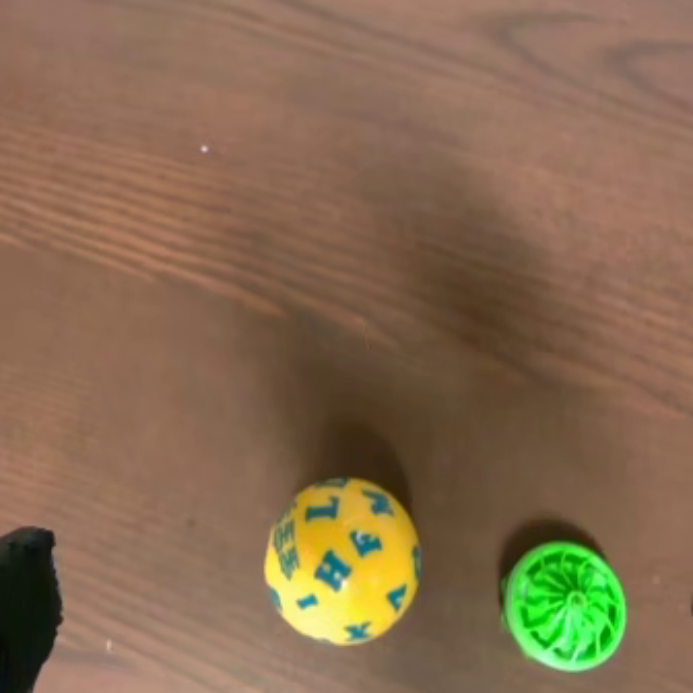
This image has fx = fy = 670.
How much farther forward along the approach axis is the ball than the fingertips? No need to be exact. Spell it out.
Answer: Twelve centimetres.
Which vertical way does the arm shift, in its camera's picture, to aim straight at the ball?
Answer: Down.
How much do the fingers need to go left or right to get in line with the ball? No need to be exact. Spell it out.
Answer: One centimetre left.
